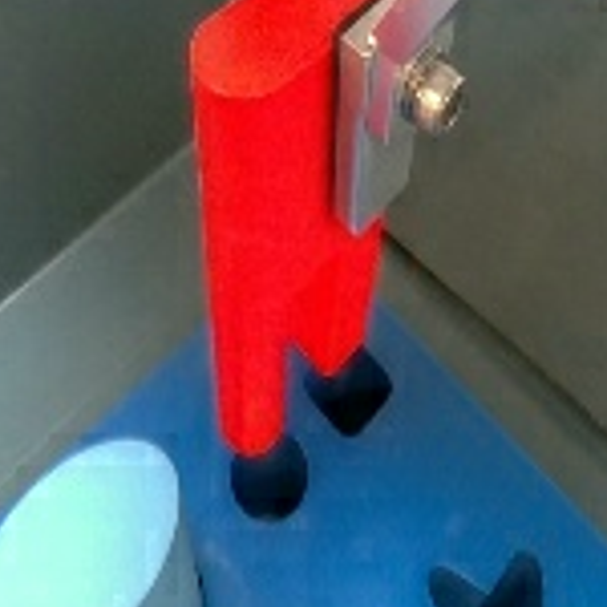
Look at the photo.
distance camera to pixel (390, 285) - 11 in
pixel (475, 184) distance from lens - 10 in
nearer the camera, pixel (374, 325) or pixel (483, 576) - pixel (483, 576)
